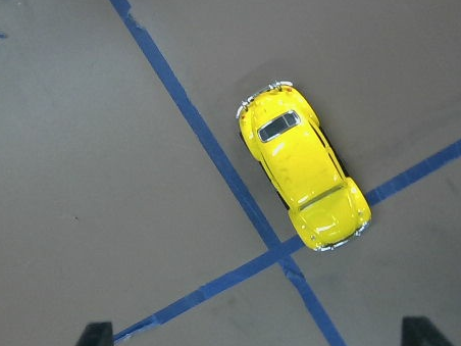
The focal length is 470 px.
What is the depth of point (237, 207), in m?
0.327
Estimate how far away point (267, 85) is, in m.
0.312
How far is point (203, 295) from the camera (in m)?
0.339
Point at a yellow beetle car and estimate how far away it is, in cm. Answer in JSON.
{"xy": [282, 133], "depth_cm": 28.0}
